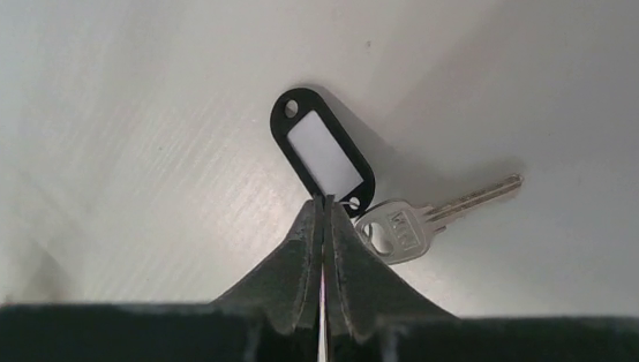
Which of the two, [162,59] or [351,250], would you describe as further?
[162,59]

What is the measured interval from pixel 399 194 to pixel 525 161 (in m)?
0.041

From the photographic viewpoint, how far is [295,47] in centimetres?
16.8

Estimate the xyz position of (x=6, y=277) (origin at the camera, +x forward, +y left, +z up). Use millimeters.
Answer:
(237, 147, -45)

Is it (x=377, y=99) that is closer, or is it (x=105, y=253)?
(x=377, y=99)

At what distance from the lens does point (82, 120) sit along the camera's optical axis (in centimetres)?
20.4

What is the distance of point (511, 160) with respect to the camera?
152mm

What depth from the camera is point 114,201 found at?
20.6cm

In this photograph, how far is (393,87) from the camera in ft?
0.524

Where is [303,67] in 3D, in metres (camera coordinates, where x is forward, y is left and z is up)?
(0.168, 0.005, 0.039)

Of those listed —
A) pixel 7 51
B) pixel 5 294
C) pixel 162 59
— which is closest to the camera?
pixel 162 59

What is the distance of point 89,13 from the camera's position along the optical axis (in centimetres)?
19.2

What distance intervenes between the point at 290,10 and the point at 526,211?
0.101 meters

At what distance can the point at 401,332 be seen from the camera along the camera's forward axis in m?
0.033

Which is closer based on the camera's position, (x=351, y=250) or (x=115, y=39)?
(x=351, y=250)

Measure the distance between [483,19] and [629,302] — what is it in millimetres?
96

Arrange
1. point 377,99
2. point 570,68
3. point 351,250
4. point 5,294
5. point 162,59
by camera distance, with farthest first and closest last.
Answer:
point 5,294, point 162,59, point 377,99, point 570,68, point 351,250

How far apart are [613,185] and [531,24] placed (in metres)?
0.053

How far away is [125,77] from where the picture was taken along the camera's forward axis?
0.193 meters

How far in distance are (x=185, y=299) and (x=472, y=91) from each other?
0.137 m

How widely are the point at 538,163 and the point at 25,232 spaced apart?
21.5 centimetres

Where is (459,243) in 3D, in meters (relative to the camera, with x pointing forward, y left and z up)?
(0.163, -0.046, -0.020)

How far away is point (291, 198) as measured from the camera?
0.179 meters
